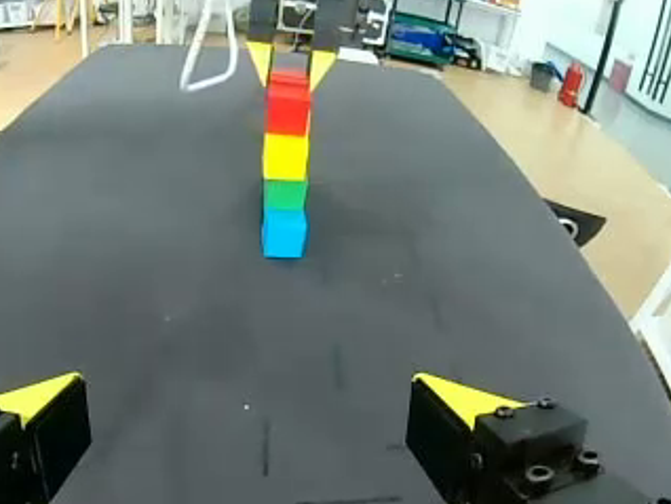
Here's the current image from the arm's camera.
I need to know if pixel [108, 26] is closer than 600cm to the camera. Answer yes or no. yes
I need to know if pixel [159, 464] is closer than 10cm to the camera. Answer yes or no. no
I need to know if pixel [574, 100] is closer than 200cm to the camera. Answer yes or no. no
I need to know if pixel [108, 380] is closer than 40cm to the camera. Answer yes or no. yes
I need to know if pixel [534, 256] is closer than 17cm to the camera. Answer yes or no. no
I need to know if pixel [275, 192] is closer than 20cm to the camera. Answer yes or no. no
